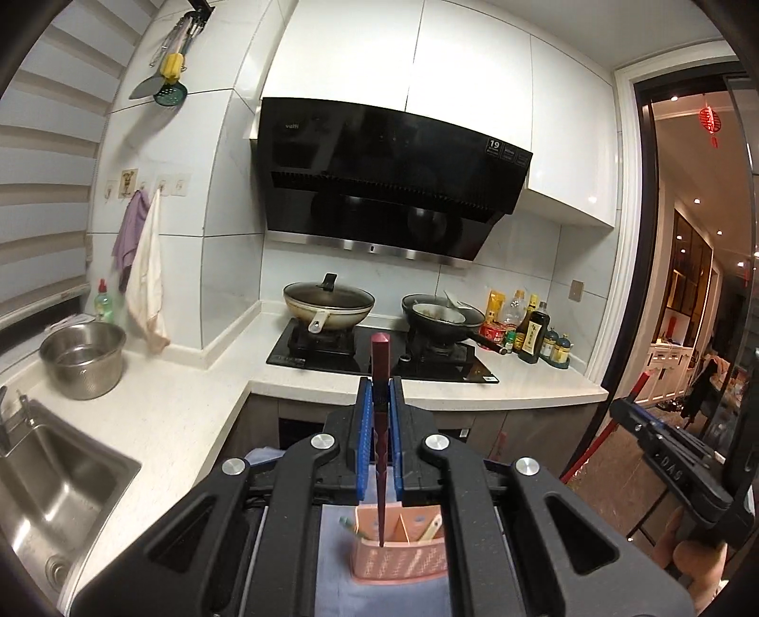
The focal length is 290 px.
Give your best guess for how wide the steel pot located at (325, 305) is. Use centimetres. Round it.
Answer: Around 17 centimetres.
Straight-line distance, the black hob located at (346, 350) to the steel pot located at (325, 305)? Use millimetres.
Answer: Around 173 millimetres.
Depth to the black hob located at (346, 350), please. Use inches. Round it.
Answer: Around 39 inches.
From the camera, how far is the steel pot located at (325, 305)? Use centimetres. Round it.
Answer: Around 93 centimetres.
